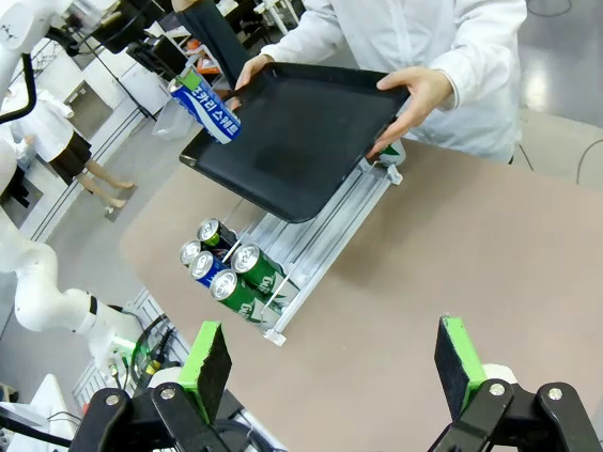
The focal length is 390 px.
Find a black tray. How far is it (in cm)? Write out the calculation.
Pixel: (312, 120)
Edges: (240, 195), (342, 69)
Size in pixels = √((342 - 240)² + (195 - 69)²) = 162 px
Physical size ≈ 27.8 cm
Distance from the camera = focal length · physical size / size in pixels = 390 · 27.8 / 162 = 66.9 cm
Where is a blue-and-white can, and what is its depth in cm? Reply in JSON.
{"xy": [191, 89], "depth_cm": 51.5}
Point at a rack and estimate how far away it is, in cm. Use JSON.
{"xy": [305, 248], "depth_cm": 72.0}
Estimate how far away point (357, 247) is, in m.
0.680
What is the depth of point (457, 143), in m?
0.834
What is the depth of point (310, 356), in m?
0.591
